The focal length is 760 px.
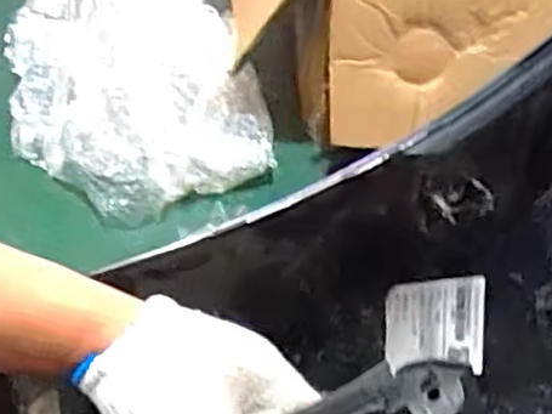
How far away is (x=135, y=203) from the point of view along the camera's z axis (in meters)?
0.995

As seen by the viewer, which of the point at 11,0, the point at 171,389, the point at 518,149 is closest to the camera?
the point at 171,389

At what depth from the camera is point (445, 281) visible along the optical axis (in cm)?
54.3

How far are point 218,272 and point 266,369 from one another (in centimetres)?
11.2

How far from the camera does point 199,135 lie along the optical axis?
3.319ft

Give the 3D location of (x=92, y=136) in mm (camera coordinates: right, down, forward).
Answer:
(-242, -92, 989)

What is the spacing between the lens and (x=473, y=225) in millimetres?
532

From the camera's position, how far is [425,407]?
38.8 centimetres

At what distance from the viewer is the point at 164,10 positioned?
3.509 ft

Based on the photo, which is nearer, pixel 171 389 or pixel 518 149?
pixel 171 389

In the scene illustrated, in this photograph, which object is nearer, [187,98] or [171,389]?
[171,389]

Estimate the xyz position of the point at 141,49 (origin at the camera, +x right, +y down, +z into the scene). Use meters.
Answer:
(-0.185, -0.214, 1.039)

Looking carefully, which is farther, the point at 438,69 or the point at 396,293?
the point at 438,69

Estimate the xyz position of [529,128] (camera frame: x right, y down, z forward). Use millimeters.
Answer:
(169, -52, 533)

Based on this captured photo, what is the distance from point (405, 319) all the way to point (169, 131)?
0.533 m

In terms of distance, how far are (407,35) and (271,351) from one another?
0.605 m

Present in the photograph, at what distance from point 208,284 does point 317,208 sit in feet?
0.286

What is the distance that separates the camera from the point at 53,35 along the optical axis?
119.9 centimetres

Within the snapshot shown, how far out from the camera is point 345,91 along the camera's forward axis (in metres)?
0.980

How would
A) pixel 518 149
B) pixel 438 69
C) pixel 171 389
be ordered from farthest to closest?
pixel 438 69 > pixel 518 149 > pixel 171 389

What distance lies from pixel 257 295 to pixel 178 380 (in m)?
0.152

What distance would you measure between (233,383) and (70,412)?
175 millimetres

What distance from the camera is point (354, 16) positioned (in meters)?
0.944
